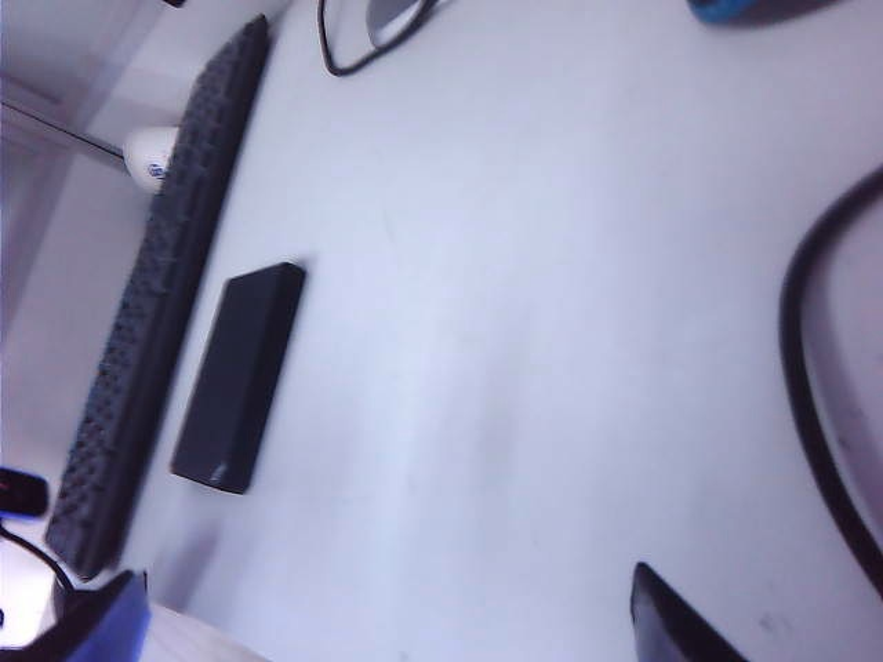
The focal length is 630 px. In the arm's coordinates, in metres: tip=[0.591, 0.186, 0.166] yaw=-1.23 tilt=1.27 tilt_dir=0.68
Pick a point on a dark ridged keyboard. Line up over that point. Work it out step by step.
Dark ridged keyboard: at (112, 448)
Spot straight below the gripper: (665, 629)
Offset right in the picture ≈ -0.373 m
Offset up in the picture ≈ 0.139 m
Picture right, in the arm's axes = (cos(yaw), sin(yaw)) = (cos(-1.23), sin(-1.23)) = (0.334, -0.942)
Picture up, in the arm's axes = (-sin(yaw), cos(yaw)) = (0.942, 0.334)
Move = offset right * picture right + offset up * picture up = -0.373 * (0.334, -0.942) + 0.139 * (0.942, 0.334) = (0.006, 0.398) m
New position = tip + move = (0.591, 0.186) + (0.006, 0.398) = (0.597, 0.584) m
Distance to move = sqrt(0.006^2 + 0.398^2) = 0.398 m
Lined up to begin with (within 0.02 m)? 0.398 >= 0.02, so no
